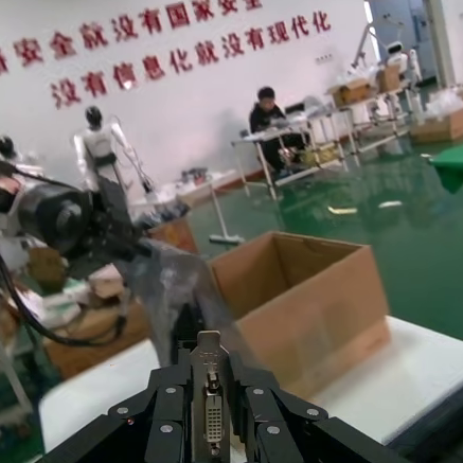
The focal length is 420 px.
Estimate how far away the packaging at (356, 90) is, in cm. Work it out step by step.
Real size ≈ 39.9 cm
Opposite edges: (334, 98), (370, 86)
Size in pixels = sqrt((370 - 334)^2 + (98 - 86)^2) = 38 px
Depth = focal length * real size / size in pixels = 420 * 39.9 / 38 = 441.0 cm
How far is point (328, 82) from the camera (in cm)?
550.2
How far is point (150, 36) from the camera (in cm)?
480.5
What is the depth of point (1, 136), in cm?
442.1
